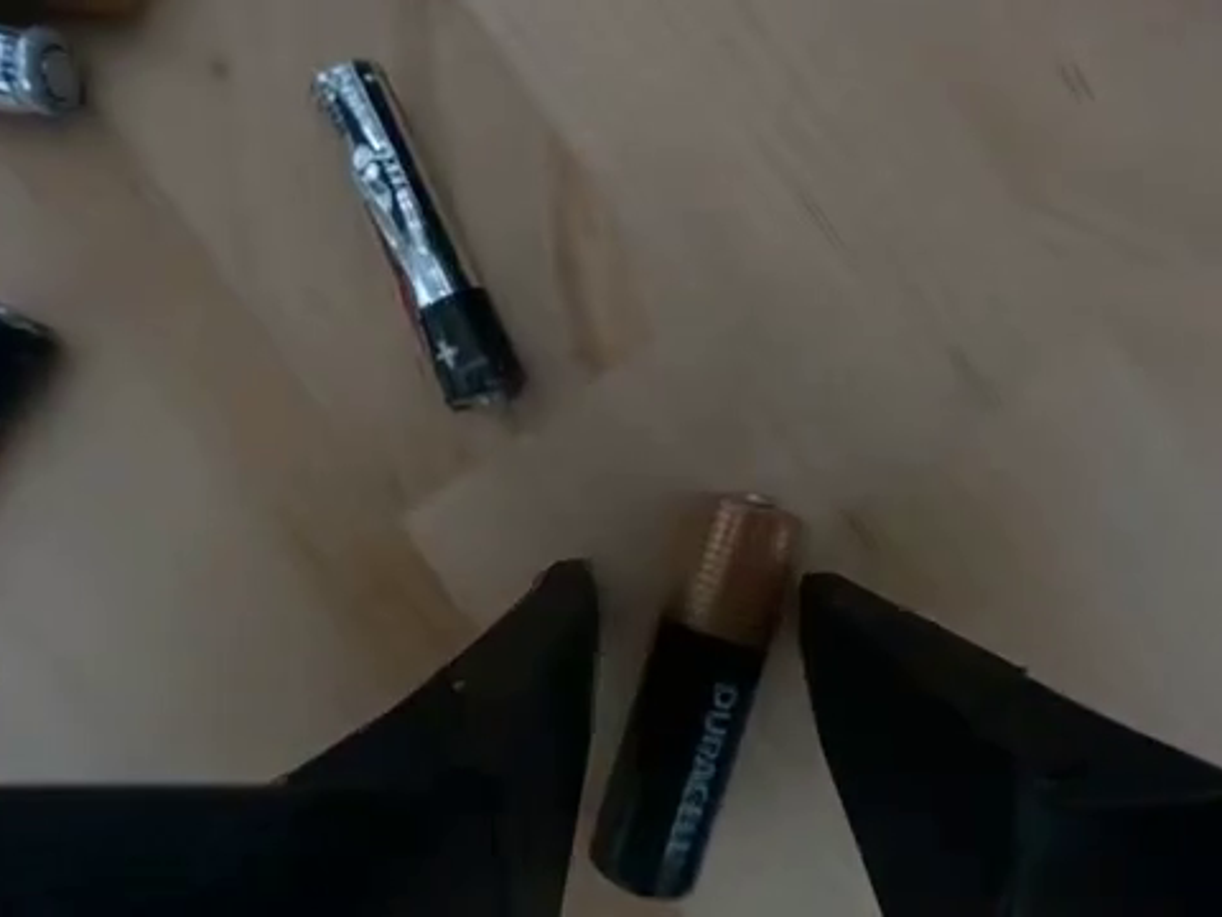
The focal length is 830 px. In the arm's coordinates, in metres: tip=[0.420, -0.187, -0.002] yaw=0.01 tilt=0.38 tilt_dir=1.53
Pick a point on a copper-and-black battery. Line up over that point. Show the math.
Copper-and-black battery: at (696, 727)
Where the gripper would land: (695, 609)
Gap right in the picture: about -0.001 m
Gap up in the picture: about -0.012 m
Picture right, in the arm's axes = (cos(yaw), sin(yaw)) = (cos(0.01), sin(0.01)) = (1.000, 0.010)
Picture up, in the arm's axes = (-sin(yaw), cos(yaw)) = (-0.010, 1.000)
Move = gap right * picture right + gap up * picture up = -0.001 * (1.000, 0.010) + (-0.012) * (-0.010, 1.000) = (-0.001, -0.012) m
Target = tip + move = (0.420, -0.187) + (-0.001, -0.012) = (0.419, -0.199) m
Distance to move = sqrt((-0.001)^2 + (-0.012)^2) = 0.012 m
Lined up to begin with (within 0.02 m)? 0.012 < 0.02, so yes
